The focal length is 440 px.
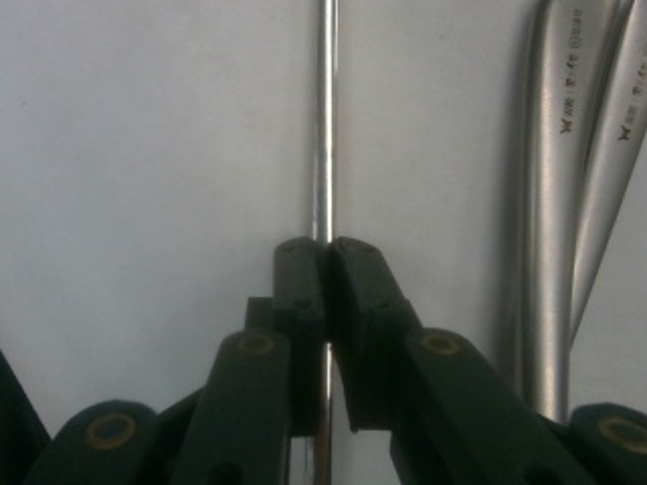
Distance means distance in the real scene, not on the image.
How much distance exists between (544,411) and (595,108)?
73 millimetres

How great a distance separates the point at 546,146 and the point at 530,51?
0.02 meters

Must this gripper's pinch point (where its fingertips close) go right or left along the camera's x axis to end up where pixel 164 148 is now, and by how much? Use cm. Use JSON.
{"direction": "left", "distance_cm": 3.8}

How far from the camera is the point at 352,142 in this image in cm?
11.0

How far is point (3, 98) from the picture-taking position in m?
0.10

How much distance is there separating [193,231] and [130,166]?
2.3 centimetres

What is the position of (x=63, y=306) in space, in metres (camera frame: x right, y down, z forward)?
(-0.067, 0.017, 0.108)

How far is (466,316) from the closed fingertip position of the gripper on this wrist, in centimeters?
3.9

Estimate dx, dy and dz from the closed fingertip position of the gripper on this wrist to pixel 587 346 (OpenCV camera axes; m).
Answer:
(0.068, 0.020, 0.005)

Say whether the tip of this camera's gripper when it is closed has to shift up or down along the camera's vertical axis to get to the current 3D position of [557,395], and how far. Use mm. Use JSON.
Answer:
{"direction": "down", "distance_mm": 29}

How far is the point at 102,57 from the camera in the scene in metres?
0.10

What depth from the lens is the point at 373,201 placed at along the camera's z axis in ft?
0.37

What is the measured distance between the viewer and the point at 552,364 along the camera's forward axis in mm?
108

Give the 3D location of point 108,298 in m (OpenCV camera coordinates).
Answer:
(-0.056, 0.014, 0.109)

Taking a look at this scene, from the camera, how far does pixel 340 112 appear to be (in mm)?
110

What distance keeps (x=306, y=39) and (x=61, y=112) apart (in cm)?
6.4

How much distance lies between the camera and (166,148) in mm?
107

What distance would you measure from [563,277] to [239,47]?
0.316 feet

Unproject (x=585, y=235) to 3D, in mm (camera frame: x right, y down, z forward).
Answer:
(63, -2, 112)

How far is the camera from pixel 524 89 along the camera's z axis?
0.365ft

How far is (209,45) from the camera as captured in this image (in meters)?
0.11

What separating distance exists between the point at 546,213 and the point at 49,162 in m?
0.12
